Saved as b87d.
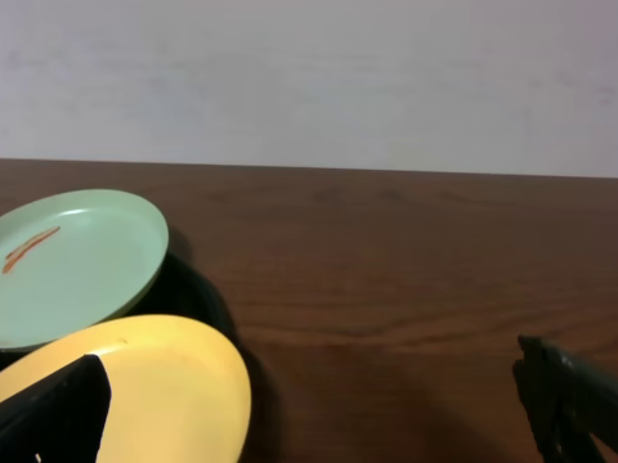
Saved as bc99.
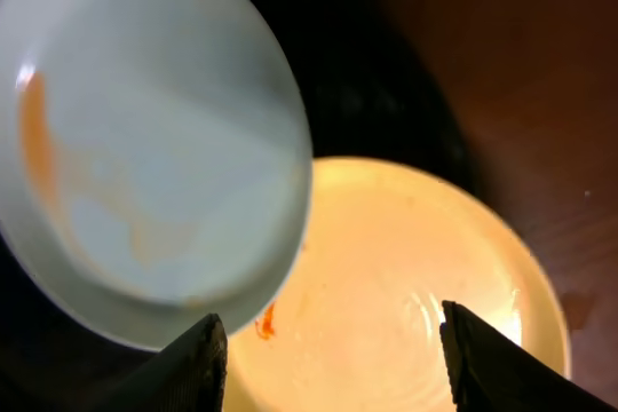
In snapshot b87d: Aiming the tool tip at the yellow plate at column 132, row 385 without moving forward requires 107 millimetres left and 126 millimetres down.
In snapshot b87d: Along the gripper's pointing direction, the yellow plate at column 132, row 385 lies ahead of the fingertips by 124 millimetres.
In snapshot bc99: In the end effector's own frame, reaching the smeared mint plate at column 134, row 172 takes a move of 105 millimetres left, 3 millimetres up and 118 millimetres forward.
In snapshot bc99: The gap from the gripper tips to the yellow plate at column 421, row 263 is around 110 millimetres.
